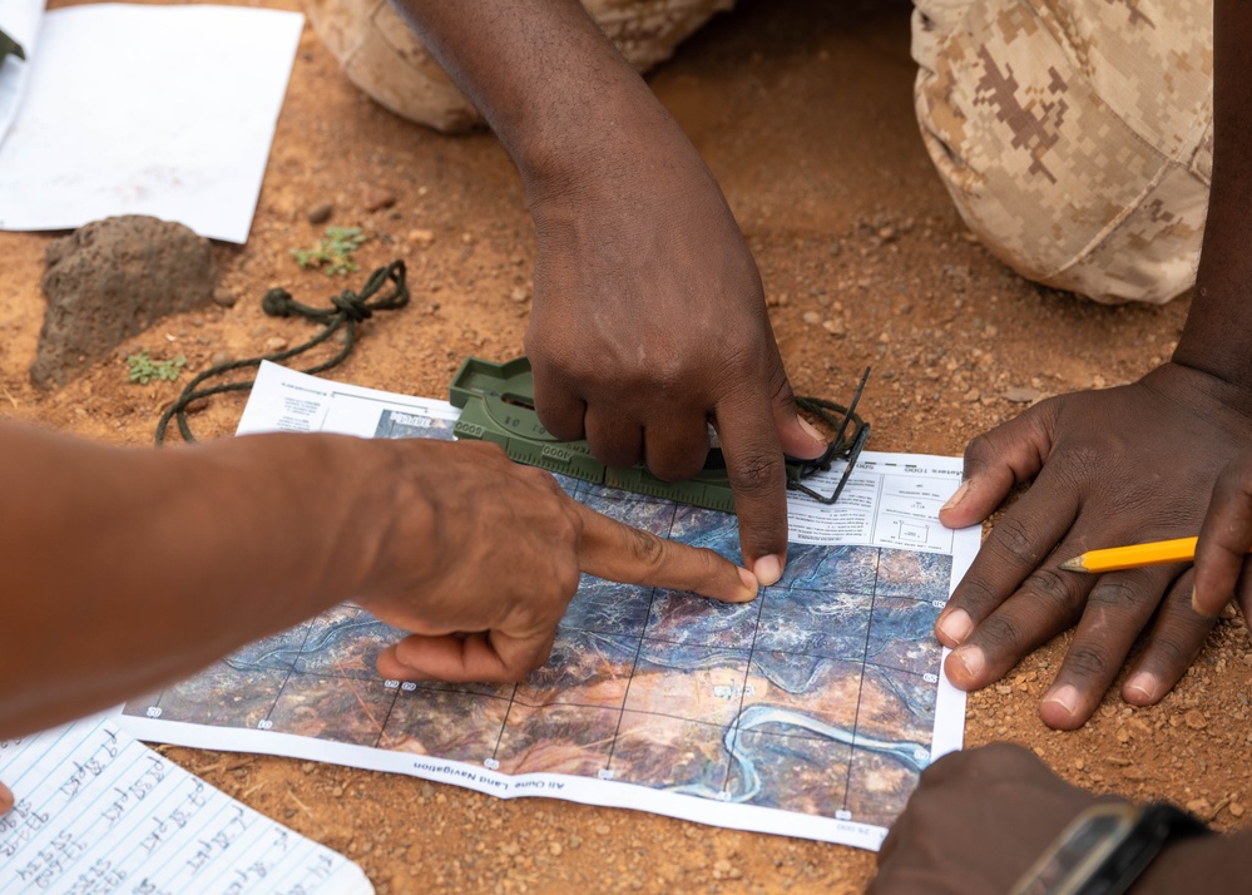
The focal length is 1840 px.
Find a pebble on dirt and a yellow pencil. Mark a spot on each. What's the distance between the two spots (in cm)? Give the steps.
Pebble on dirt: pixel (115, 290), depth ≈ 79.2 cm
Yellow pencil: pixel (1133, 555), depth ≈ 61.1 cm
Gap across the image ≈ 40.2 cm
Depth gap = 79.2 - 61.1 = 18.1 cm
Total distance = sqrt(gap across the image^2 + depth gap^2) = sqrt(40.2^2 + 18.1^2) = 44.1 cm
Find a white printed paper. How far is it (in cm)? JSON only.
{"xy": [636, 664], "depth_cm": 64.1}
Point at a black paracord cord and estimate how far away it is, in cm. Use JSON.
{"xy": [288, 306], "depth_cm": 79.6}
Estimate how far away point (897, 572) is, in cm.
66.1
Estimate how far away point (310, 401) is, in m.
0.740
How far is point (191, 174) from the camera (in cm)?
86.3
